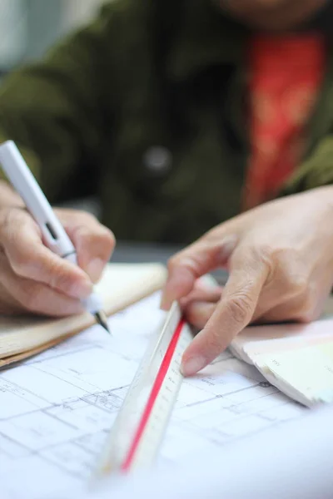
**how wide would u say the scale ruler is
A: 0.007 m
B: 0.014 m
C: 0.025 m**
C

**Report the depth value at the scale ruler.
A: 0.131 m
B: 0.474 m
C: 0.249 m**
B

